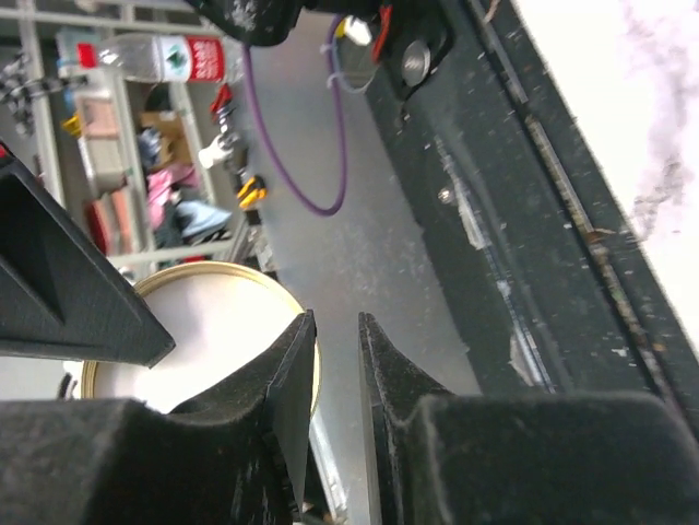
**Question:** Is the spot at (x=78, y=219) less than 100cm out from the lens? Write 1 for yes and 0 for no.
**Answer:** 0

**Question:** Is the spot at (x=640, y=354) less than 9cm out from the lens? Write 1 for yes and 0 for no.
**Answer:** 0

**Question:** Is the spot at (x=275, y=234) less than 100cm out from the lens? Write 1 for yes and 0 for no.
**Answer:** 1

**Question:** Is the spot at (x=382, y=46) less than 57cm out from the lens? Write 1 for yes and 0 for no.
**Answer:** 1

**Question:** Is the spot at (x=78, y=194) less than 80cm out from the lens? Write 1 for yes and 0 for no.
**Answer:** 0

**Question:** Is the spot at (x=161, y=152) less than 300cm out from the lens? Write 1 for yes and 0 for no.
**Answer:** 1

